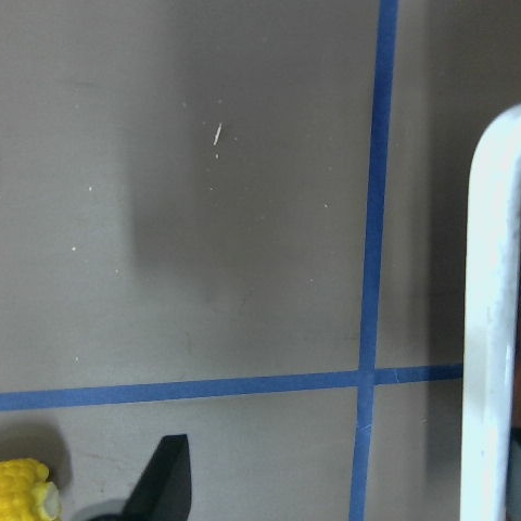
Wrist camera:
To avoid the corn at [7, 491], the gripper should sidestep right.
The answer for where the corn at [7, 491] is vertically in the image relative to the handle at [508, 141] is down.
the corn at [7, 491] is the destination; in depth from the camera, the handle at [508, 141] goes farther
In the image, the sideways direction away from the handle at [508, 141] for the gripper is left.
